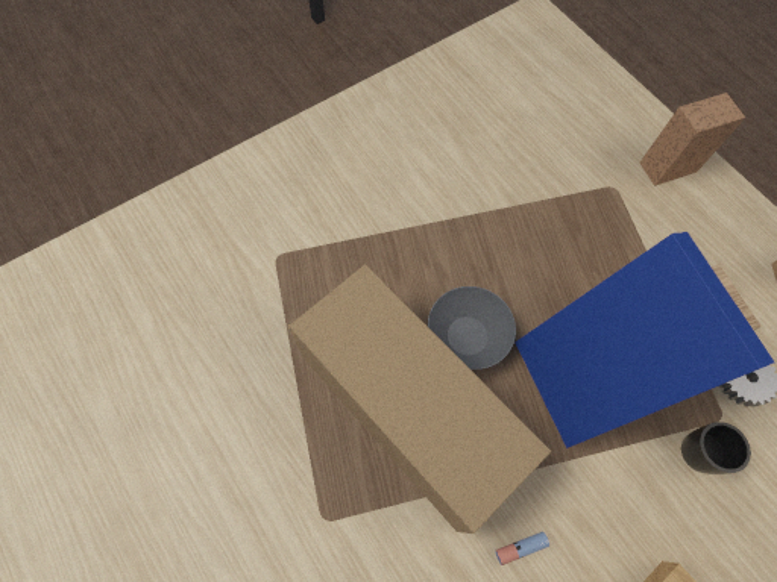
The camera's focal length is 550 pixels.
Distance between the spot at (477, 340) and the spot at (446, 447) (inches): 6.9in
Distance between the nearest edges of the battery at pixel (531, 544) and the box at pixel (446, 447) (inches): 1.4in
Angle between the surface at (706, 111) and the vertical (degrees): 90 degrees
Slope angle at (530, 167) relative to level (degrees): 0 degrees
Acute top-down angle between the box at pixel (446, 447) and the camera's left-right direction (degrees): 48 degrees
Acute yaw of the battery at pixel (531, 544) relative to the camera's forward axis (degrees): 69 degrees
